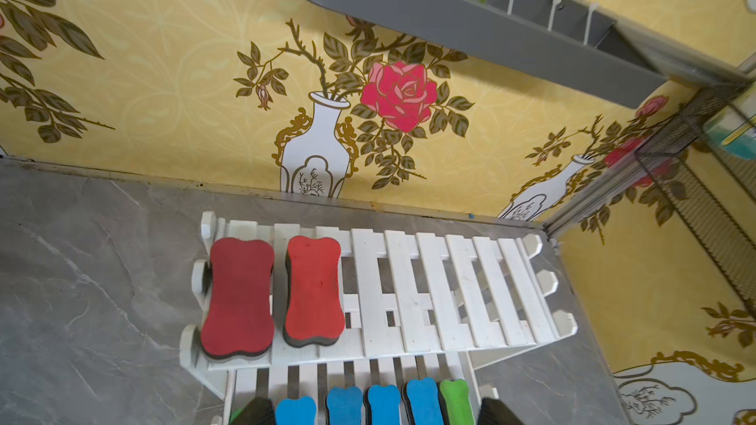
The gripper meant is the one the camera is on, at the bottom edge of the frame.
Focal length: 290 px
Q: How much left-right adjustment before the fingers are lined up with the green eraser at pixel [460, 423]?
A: right: 3.9 inches
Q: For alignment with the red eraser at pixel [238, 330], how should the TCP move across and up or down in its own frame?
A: left: 3.1 inches, then down: 1.0 inches
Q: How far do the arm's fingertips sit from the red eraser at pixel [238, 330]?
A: 4.2 inches
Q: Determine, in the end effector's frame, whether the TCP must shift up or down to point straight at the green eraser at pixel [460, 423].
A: down
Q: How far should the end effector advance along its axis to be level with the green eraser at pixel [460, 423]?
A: 5.7 inches
